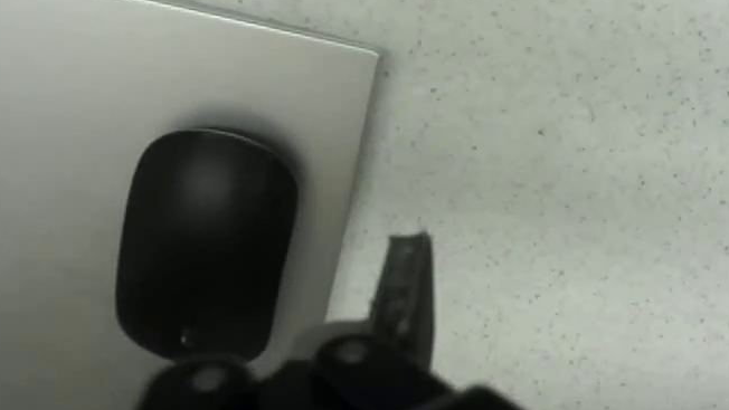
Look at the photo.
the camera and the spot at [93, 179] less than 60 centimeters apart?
Yes
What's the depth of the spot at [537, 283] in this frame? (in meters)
Approximately 0.373 meters
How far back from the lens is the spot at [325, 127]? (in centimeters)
Approximately 33.7 centimeters
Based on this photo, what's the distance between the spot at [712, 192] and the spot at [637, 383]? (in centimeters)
Approximately 10.9 centimeters
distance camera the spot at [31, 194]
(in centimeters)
Approximately 36.4 centimeters
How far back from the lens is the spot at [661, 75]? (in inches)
Approximately 12.6 inches
